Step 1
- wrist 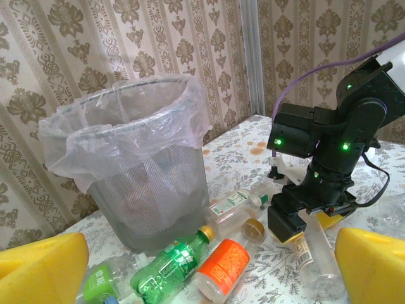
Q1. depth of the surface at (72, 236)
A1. Around 8.7 cm

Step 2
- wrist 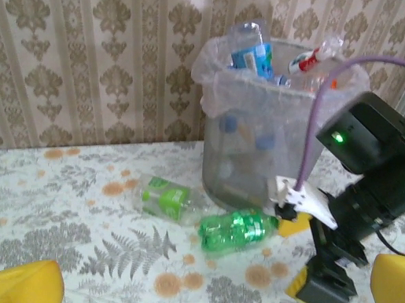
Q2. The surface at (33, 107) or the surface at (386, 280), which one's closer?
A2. The surface at (386, 280)

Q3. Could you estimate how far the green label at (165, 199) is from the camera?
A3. Around 53.7 cm

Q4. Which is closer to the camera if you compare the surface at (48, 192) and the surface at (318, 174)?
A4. The surface at (48, 192)

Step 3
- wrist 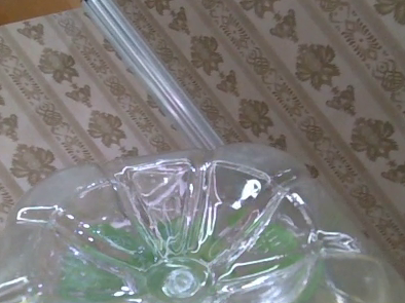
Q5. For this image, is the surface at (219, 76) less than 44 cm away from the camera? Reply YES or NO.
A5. NO

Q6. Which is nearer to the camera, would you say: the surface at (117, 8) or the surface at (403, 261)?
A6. The surface at (403, 261)

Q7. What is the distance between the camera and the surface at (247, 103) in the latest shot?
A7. Around 68.7 cm

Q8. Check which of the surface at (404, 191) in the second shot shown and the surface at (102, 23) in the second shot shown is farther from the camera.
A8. The surface at (102, 23) in the second shot shown

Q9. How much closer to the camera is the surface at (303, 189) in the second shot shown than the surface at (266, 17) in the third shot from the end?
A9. 48.2 cm

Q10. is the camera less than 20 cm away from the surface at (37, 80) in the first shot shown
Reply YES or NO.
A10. NO

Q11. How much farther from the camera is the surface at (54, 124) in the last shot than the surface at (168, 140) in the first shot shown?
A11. 28.0 cm

